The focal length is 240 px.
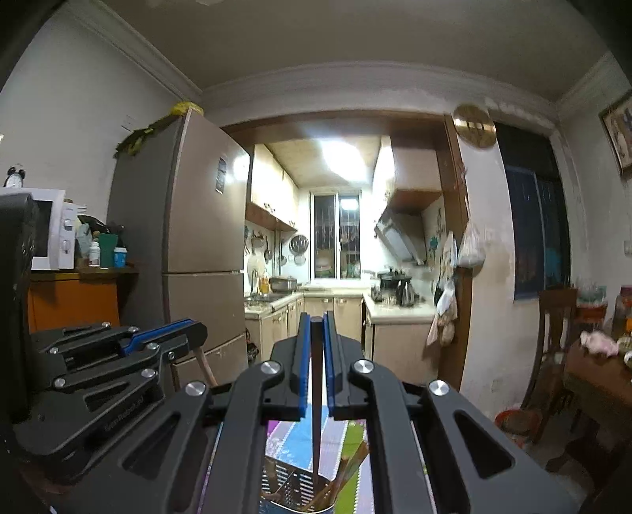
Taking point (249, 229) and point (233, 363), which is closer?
point (233, 363)

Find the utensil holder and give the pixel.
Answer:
[294, 488]

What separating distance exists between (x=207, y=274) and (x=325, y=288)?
7.860 feet

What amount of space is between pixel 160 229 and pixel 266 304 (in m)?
1.40

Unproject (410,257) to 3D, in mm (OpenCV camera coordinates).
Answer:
(932, -40, 2321)

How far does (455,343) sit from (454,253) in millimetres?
574

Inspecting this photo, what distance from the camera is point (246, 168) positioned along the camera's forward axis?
131.1cm

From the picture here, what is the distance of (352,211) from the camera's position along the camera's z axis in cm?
363.2

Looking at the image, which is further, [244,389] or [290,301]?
[290,301]

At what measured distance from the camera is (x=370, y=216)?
3.55m

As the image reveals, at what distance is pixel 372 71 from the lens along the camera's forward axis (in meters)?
1.32

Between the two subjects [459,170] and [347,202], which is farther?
[347,202]

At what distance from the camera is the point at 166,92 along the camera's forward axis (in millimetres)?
1173

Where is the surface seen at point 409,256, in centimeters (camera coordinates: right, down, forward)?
(92.8, -5.6, 233.3)

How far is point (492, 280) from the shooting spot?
1.20 m

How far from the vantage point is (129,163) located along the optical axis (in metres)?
0.89

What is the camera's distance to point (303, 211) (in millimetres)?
3645

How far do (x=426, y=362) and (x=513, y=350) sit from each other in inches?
26.30
